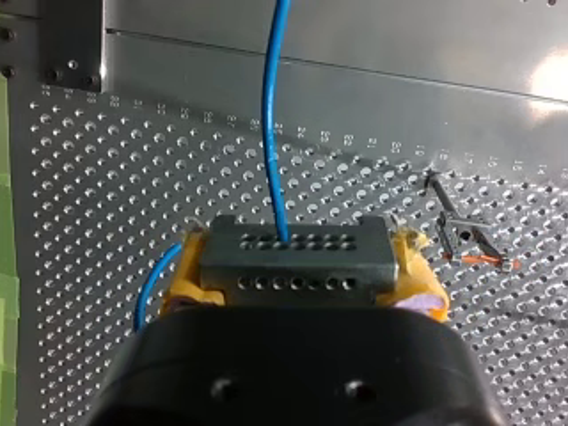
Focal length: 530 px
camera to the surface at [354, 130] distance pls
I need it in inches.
17.3 inches
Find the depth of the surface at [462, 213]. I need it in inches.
17.9 inches
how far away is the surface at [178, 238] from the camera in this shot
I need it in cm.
48.9 centimeters
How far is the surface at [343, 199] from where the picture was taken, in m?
0.460 meters
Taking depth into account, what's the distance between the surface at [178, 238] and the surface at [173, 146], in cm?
8.6 centimeters
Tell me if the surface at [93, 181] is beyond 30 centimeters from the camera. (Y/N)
Y
